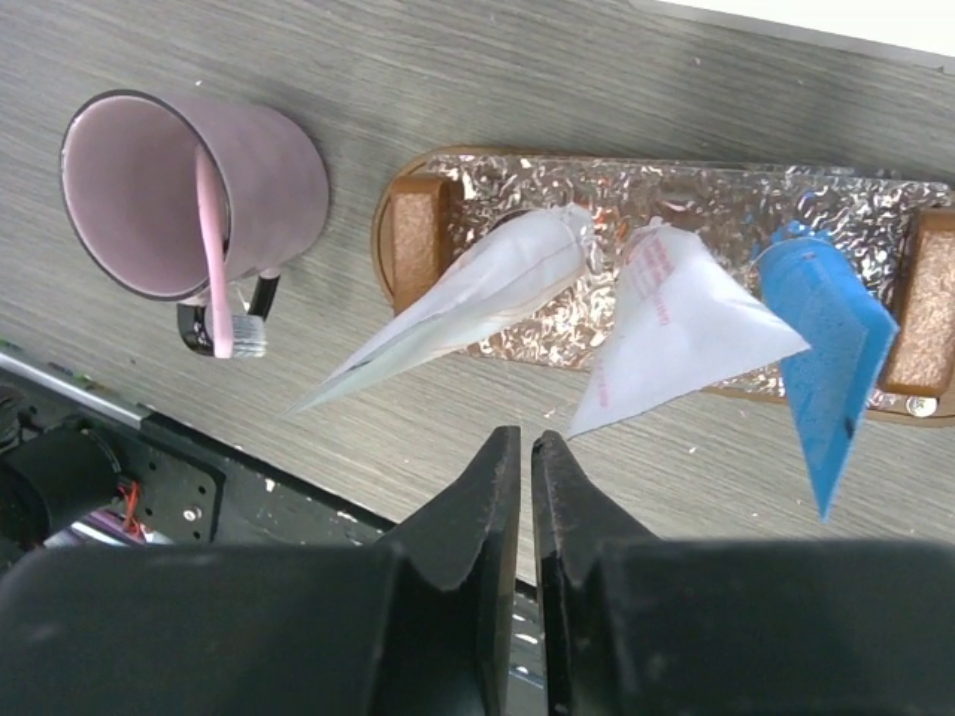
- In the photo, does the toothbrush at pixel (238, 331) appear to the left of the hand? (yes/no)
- Yes
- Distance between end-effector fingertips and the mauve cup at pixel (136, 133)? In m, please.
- The fingertips are 0.259m from the mauve cup at pixel (136, 133).
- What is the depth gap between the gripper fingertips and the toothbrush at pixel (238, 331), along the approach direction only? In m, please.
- Roughly 0.073m.
